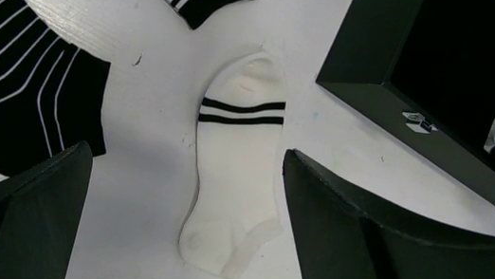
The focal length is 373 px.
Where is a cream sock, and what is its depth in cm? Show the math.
Position in the image: (237, 166)
Edge pixels: (222, 276), (258, 54)
Size in the image = sqrt((258 - 222)^2 + (276 - 54)^2) = 225 px
Actual size ≈ 19.2 cm
Depth = focal length * actual size / size in the image = 373 * 19.2 / 225 = 31.8 cm
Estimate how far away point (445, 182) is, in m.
0.43
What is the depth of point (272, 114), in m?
0.32
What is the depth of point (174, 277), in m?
0.31
